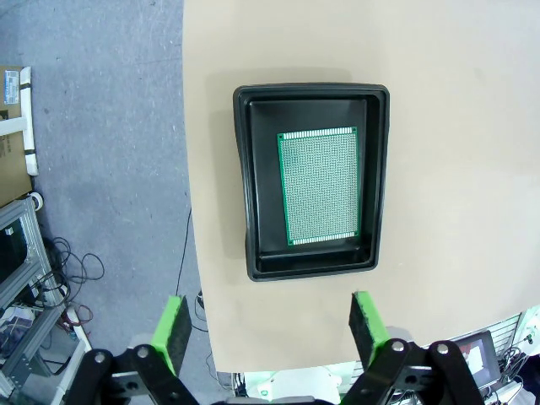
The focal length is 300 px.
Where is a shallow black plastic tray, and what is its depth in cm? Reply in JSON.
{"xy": [268, 110], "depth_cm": 27.2}
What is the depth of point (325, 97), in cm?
26.4
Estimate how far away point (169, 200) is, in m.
1.196
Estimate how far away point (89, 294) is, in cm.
133.1
